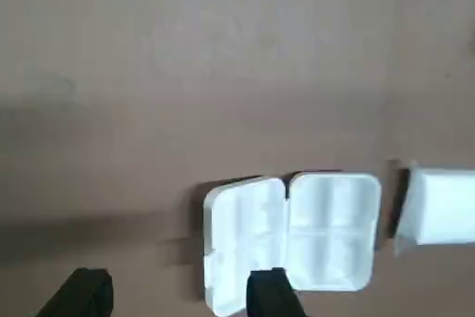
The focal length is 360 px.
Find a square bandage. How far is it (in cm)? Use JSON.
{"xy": [453, 204], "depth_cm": 33.8}
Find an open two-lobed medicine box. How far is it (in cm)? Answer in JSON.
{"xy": [333, 229], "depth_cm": 31.2}
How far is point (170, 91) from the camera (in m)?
0.266
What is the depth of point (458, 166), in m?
0.360
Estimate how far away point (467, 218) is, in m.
0.346
